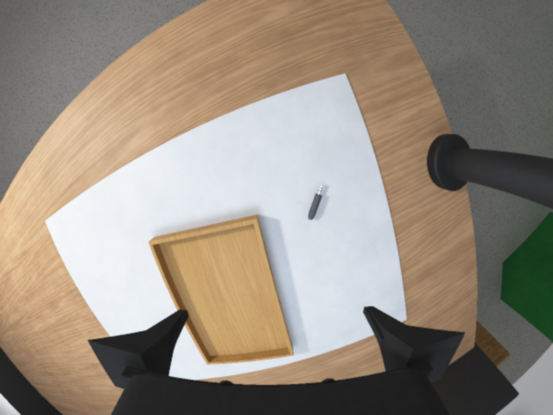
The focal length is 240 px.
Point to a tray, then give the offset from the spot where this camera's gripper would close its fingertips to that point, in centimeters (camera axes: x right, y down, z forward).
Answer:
(225, 290), offset (-7.9, 7.1, 23.0)

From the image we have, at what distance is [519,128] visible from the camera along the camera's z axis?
0.88m

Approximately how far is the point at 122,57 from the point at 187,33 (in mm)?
112

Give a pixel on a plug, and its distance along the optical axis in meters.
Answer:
(314,204), 0.315 meters

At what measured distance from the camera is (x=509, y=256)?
107.6cm

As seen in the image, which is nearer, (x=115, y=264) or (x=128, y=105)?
(x=128, y=105)

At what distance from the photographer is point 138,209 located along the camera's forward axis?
321mm

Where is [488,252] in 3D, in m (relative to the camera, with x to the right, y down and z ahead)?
(1.313, 0.276, 1.061)

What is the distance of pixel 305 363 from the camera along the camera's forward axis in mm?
400

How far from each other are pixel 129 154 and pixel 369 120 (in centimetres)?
35.0

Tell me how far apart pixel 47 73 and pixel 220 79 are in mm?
1457

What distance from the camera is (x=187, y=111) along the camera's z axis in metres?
0.29

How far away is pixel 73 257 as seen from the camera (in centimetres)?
34.0

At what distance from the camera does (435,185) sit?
32.4 cm

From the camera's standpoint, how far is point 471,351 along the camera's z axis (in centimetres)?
42.5

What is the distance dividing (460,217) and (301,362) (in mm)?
402

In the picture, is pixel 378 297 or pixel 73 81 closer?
pixel 378 297

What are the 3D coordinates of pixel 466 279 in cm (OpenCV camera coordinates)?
(38.9, 14.8, 37.0)
